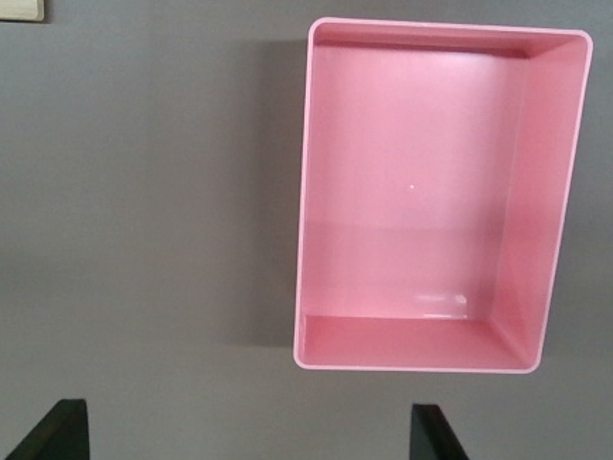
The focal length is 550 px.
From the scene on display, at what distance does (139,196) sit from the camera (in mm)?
580

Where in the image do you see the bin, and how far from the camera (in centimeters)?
(550, 214), 51.9 centimeters

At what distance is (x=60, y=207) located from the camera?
57.9 cm

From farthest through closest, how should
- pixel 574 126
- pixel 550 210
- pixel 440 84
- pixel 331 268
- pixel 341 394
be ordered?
pixel 341 394 > pixel 331 268 > pixel 440 84 > pixel 550 210 > pixel 574 126

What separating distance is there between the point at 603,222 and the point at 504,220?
4.43 inches

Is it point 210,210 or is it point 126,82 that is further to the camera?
point 210,210

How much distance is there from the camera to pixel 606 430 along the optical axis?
686mm

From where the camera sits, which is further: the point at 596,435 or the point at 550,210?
the point at 596,435

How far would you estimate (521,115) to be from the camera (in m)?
0.577

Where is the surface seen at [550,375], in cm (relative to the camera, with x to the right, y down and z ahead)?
(28.9, 17.3, 66.2)

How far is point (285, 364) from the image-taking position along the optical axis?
64.2cm

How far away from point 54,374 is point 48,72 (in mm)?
341

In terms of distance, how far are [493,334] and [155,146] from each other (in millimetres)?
417

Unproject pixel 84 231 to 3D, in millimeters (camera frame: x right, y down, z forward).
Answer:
(-242, 1, 587)

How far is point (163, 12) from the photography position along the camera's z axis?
532mm

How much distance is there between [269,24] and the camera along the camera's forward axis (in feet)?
1.773

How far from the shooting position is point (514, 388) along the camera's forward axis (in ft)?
2.180

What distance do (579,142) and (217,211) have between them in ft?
1.296
